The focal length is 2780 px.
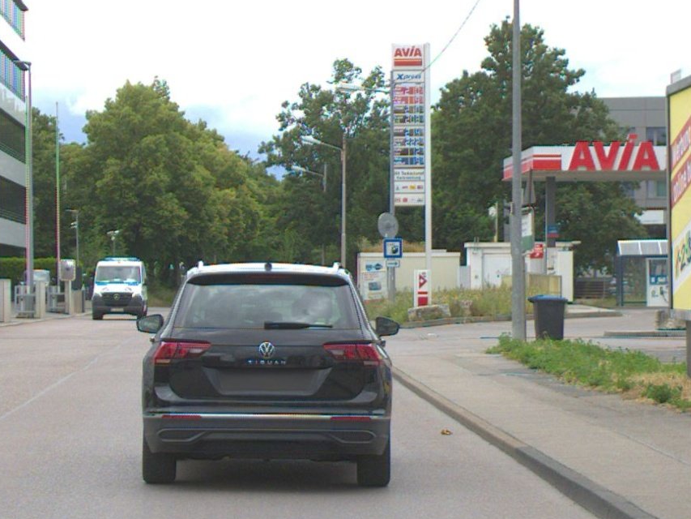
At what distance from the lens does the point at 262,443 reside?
61.9 feet

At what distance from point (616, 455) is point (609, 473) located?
195 cm

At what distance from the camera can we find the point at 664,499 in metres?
17.8

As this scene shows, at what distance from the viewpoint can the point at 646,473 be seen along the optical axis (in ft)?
66.3

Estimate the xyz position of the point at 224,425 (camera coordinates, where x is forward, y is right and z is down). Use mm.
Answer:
(18647, -812, 1107)

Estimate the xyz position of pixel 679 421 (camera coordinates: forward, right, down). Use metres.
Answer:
(26.74, 3.21, 1.54)

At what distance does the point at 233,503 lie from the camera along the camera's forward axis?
1850 centimetres

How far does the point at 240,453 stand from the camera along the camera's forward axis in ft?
62.4

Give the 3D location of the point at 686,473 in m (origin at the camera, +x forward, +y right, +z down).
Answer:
(20.33, 2.49, 1.55)

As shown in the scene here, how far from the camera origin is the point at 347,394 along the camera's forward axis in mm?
19039

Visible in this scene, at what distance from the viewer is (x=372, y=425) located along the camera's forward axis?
19.0 meters

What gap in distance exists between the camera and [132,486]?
20088mm

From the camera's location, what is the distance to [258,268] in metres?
19.5

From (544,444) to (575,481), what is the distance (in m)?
2.99
